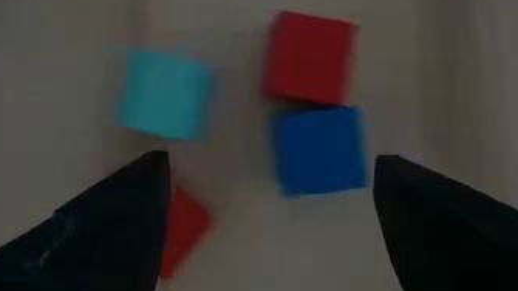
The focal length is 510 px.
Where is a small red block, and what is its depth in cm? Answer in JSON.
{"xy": [181, 226], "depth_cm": 18.9}
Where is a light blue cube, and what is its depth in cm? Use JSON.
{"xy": [164, 95], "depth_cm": 19.1}
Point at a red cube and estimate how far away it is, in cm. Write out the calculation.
Position in the image: (311, 58)
Edges: (265, 53), (352, 64)
Span in pixels = sqrt((352 - 265)**2 + (64 - 53)**2) = 88 px
Physical span ~ 3.2 cm
Depth = focal length * physical span / span in pixels = 510 * 3.2 / 88 = 18.5 cm
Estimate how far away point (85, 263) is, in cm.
6.2
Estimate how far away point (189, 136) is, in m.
0.198
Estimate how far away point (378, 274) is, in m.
0.209
